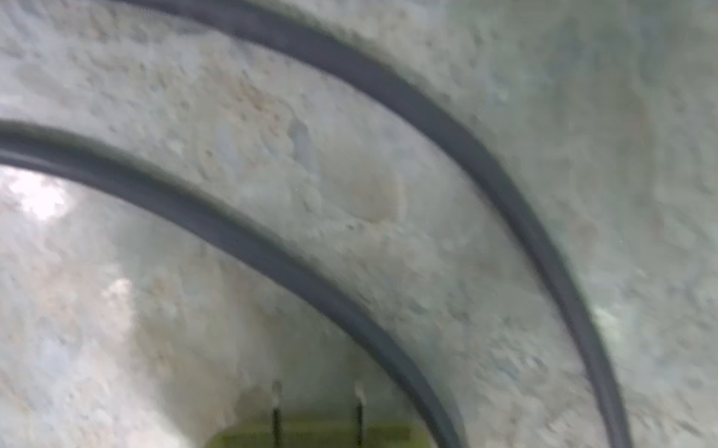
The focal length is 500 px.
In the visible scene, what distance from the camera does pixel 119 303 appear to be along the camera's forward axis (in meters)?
0.086

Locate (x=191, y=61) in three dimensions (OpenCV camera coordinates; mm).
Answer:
(-26, -23, 77)

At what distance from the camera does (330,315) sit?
0.306 feet

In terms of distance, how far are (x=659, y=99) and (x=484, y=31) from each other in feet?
0.117

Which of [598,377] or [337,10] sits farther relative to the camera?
[598,377]

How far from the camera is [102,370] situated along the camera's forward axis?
0.293 ft

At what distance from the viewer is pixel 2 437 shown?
0.090 meters

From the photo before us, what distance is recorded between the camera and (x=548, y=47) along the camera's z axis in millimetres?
87

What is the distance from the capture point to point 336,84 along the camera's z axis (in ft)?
0.270

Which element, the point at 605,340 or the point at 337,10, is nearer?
the point at 337,10

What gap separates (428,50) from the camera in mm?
84

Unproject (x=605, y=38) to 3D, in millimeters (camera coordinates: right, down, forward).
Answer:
(41, -29, 89)

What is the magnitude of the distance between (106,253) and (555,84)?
3.22 inches

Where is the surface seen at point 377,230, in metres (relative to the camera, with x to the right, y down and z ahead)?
(0.003, 0.001, 0.091)

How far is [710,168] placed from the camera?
0.101 metres

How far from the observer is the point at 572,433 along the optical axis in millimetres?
115

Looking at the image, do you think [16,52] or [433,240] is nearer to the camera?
[16,52]

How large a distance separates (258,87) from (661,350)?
0.099 m

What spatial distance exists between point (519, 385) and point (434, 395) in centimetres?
1.9

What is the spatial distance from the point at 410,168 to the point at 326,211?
0.64 inches
